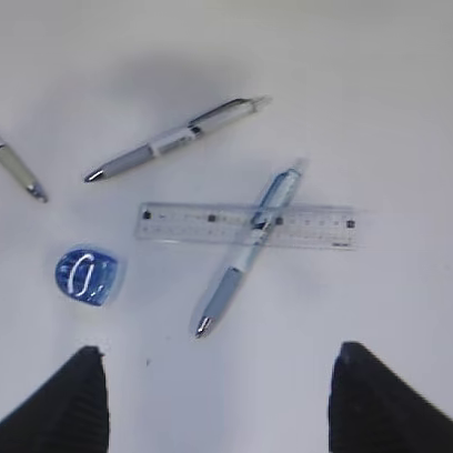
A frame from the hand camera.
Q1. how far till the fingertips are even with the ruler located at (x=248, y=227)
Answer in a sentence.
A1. The gripper's remaining advance to be level with the ruler located at (x=248, y=227) is 0.27 m.

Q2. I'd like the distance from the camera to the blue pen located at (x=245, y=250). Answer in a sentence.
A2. Looking through the camera, the blue pen located at (x=245, y=250) is about 0.39 m away.

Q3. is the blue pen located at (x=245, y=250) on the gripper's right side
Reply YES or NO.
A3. YES

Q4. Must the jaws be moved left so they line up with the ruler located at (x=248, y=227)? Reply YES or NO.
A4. NO

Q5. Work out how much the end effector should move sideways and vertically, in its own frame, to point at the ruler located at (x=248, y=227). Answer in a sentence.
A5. Aligning the claw with the ruler located at (x=248, y=227) in the gripper frame takes 0.03 m right and 0.08 m down.

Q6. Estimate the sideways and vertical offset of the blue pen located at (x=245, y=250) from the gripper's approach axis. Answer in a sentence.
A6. In the end effector's frame, pointing the fingers straight at the blue pen located at (x=245, y=250) calls for a shift of 0.03 m right and 0.09 m down.

